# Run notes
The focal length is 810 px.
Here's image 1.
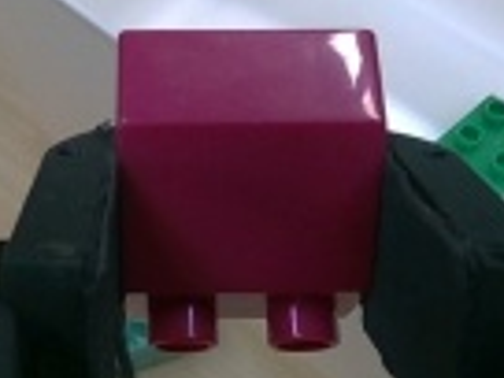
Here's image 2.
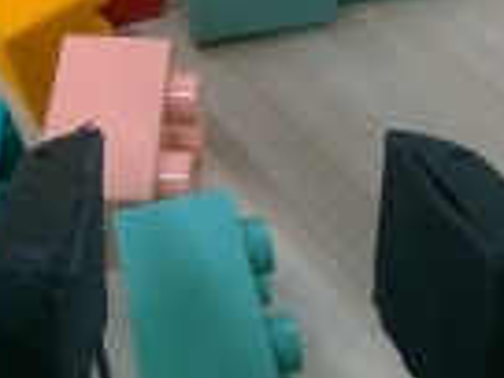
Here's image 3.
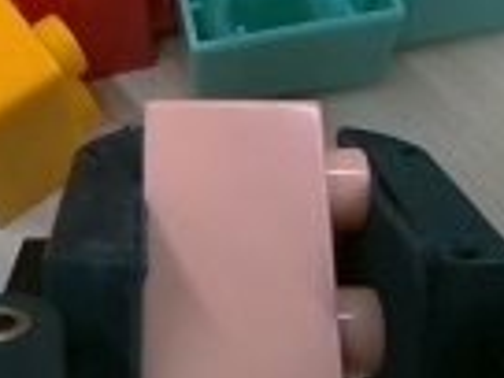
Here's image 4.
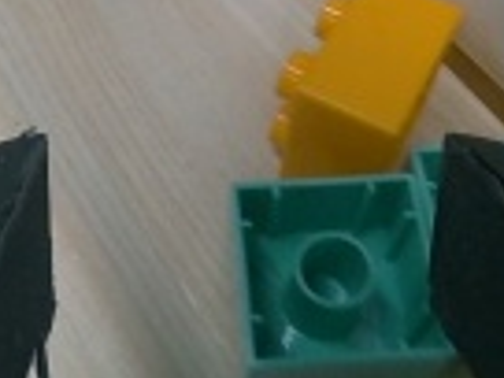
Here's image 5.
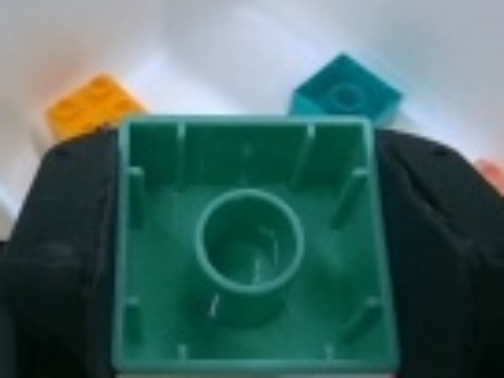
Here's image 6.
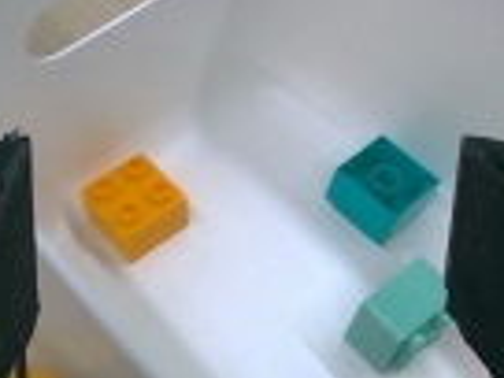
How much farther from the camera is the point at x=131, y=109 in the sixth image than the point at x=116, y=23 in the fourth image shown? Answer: 0.150 meters
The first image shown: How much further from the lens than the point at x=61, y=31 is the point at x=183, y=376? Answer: ~0.087 meters
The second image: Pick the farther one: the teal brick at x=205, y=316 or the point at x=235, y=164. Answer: the point at x=235, y=164
